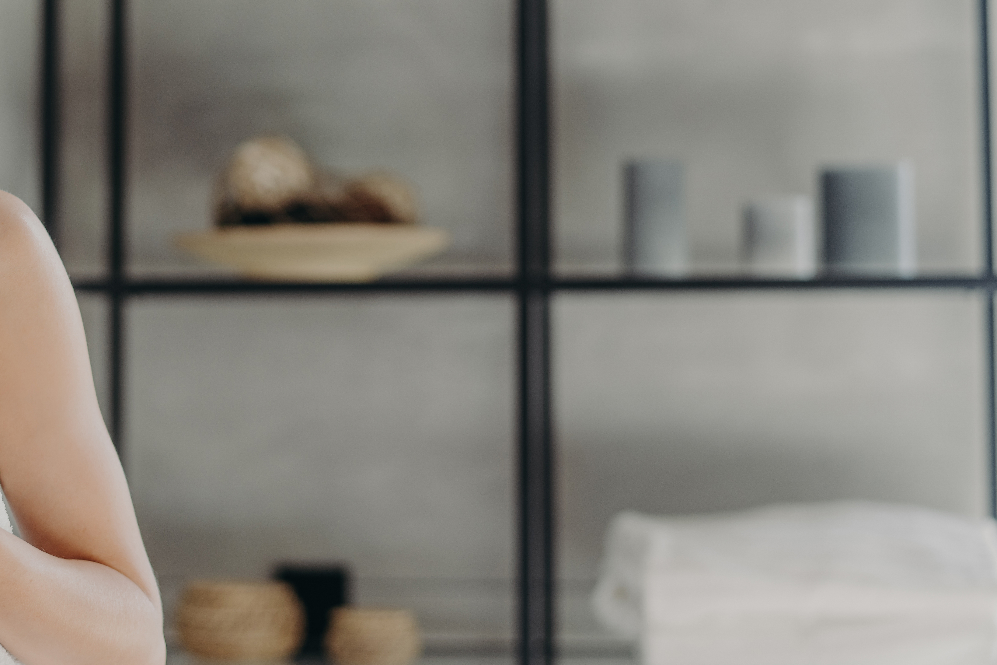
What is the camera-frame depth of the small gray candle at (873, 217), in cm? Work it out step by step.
Opposite edges: (866, 163), (866, 273)
Physical size across the view ≈ 10.9 cm
Size in the image = 273 - 163 = 110 px
Focal length ≈ 1600 px
Depth = focal length × physical size / size in the image = 1600 × 10.9 / 110 = 158.5 cm
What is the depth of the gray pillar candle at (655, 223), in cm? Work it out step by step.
Opposite edges: (655, 158), (656, 273)
Physical size across the view ≈ 11.6 cm
Size in the image = √((656 - 655)² + (273 - 158)²) = 115 px
Depth = focal length × physical size / size in the image = 1600 × 11.6 / 115 = 161.4 cm
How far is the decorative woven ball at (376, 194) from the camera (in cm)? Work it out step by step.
Opposite edges: (334, 196), (415, 199)
Physical size across the view ≈ 8.2 cm
Size in the image = √((415 - 334)² + (199 - 196)²) = 81 px
Depth = focal length × physical size / size in the image = 1600 × 8.2 / 81 = 162.0 cm
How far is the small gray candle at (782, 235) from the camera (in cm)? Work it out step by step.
Opposite edges: (778, 195), (778, 274)
Physical size across the view ≈ 7.9 cm
Size in the image = 274 - 195 = 79 px
Depth = focal length × physical size / size in the image = 1600 × 7.9 / 79 = 160.0 cm
